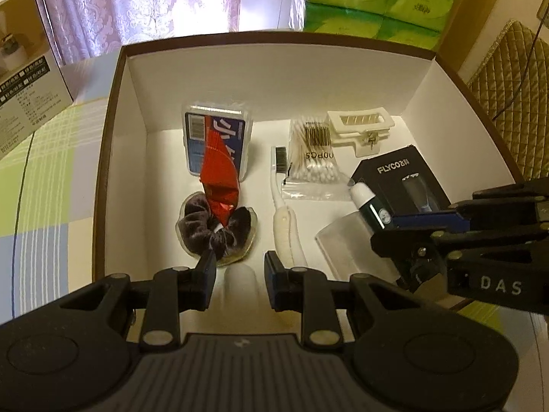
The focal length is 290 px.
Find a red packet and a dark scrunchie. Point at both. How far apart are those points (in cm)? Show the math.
Red packet: at (219, 175), depth ≈ 20.5 cm
Dark scrunchie: at (198, 225), depth ≈ 21.6 cm
Offset across the image ≈ 4.2 cm
Depth offset = 21.6 - 20.5 = 1.1 cm
Straight-line distance = √(offset across the image² + depth offset²) = √(4.2² + 1.1²) = 4.3 cm
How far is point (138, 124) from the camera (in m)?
0.25
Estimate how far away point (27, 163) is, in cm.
27.6
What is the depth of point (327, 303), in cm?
7.6
